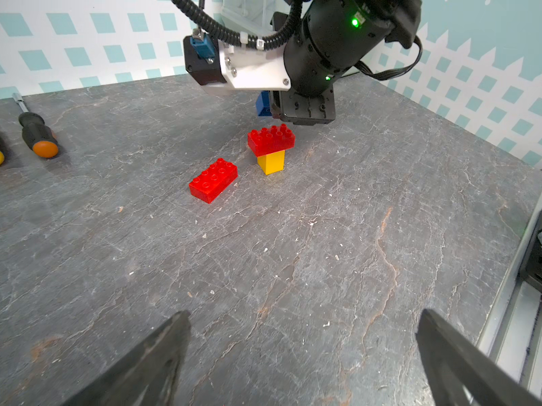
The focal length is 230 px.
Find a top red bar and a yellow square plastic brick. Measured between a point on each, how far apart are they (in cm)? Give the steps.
Top red bar: at (272, 140), depth ~ 32.5 cm
Yellow square plastic brick: at (272, 161), depth ~ 34.8 cm
Difference in the image plane ~ 2.5 cm
Depth difference = 34.8 - 32.5 = 2.3 cm
Straight-line distance = sqrt(difference in the image plane**2 + depth difference**2) = sqrt(2.5**2 + 2.3**2) = 3.4 cm
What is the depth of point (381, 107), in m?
0.58
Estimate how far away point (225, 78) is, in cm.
21.0
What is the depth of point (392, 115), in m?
0.56
